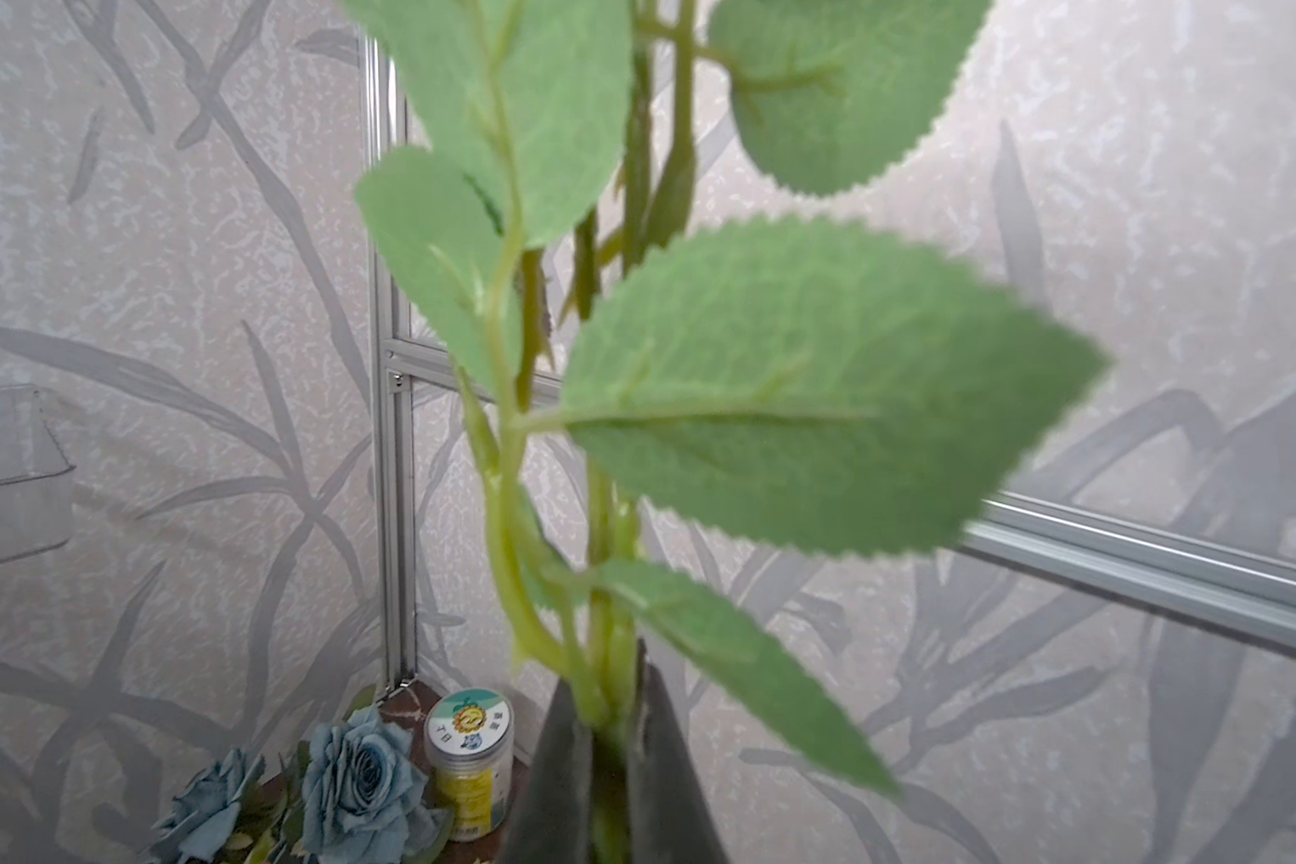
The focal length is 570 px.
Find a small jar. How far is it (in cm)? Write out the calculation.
Pixel: (470, 759)
Edges: (432, 765), (510, 765)
Size in pixels = 510 - 432 = 78 px
Actual size ≈ 7.2 cm
Distance from the camera = focal length · actual size / size in pixels = 570 · 7.2 / 78 = 52.6 cm
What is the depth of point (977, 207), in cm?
34.0
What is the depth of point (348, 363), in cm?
65.2
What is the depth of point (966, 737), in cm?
38.2
